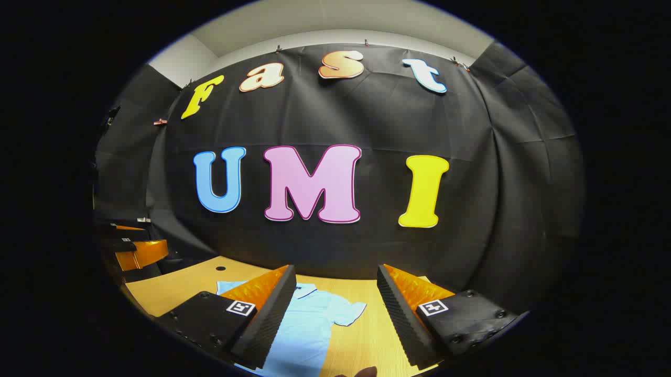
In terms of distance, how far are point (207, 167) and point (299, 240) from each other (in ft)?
1.814

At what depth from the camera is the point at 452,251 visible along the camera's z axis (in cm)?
54.5

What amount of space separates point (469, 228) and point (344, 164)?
0.592 meters

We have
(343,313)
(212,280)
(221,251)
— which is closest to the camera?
(343,313)

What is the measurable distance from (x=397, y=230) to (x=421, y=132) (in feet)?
1.375

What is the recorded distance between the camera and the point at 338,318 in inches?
14.11

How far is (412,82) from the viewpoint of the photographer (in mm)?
494

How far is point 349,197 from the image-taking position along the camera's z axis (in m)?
0.578

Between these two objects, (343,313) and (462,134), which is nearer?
(343,313)

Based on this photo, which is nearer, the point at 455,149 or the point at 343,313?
the point at 343,313

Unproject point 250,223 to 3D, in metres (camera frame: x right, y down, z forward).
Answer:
(-0.359, 0.146, 0.630)

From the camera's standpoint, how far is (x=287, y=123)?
0.563 metres

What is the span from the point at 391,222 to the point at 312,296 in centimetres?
42.1

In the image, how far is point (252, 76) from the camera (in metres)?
0.545

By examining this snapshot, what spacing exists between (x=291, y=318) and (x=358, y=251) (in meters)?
0.372

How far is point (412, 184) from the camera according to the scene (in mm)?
548

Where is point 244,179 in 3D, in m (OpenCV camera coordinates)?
(-0.365, -0.060, 0.599)

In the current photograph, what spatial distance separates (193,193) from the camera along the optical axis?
0.627m

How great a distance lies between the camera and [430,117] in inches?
20.04

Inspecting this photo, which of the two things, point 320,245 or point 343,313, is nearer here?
point 343,313

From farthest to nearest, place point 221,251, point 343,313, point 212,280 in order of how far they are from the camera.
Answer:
point 221,251 > point 212,280 > point 343,313

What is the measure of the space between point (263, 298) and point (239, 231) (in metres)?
0.688

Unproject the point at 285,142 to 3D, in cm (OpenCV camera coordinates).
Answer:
(-18.4, -21.1, 57.2)
